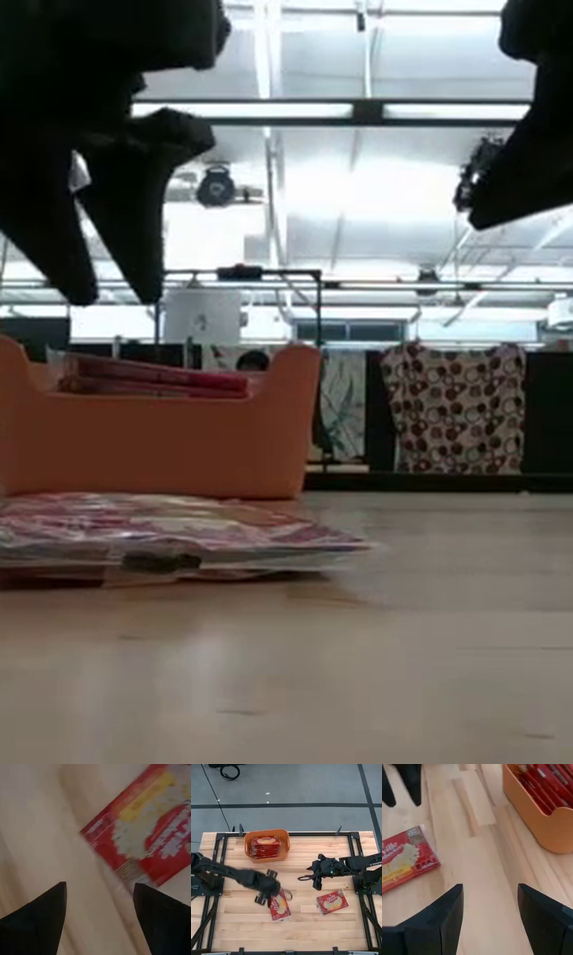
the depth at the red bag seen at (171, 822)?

About 18.3 centimeters

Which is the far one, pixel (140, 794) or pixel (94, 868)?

Pixel (94, 868)

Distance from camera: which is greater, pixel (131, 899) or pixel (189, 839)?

Pixel (131, 899)

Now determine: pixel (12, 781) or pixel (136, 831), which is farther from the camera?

Pixel (12, 781)

